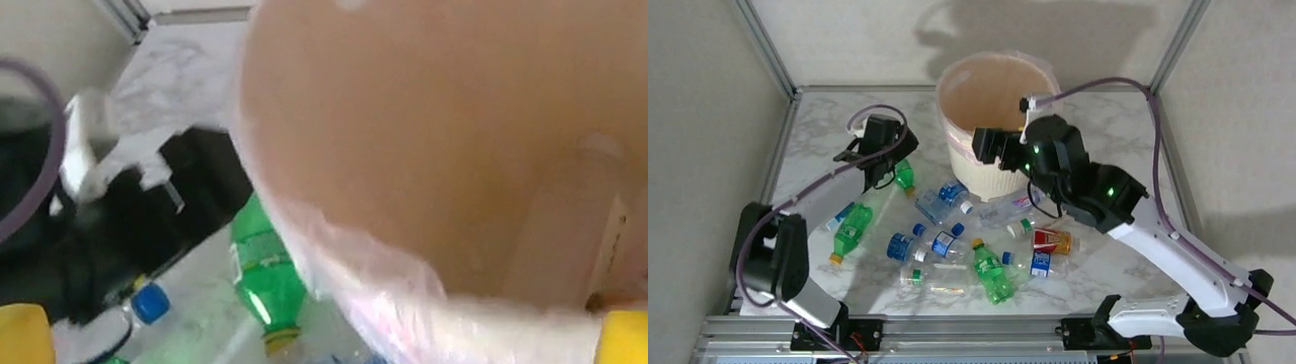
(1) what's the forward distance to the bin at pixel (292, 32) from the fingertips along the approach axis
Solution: 22.2 centimeters
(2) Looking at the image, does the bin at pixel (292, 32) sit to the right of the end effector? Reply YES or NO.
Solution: NO
